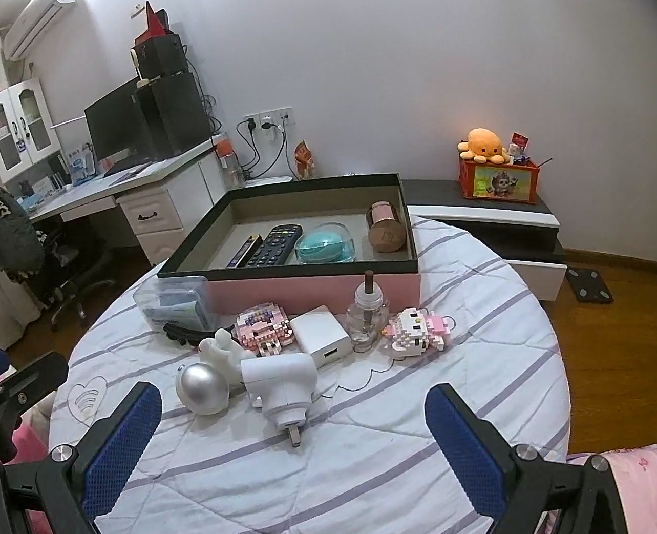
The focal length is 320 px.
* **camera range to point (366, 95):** 122.1cm
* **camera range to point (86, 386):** 25.7cm
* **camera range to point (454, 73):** 107.1cm
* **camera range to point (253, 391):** 20.3cm
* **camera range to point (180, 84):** 113.1cm
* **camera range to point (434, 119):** 121.7cm
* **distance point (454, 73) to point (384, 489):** 141.4cm
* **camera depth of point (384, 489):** 16.6cm
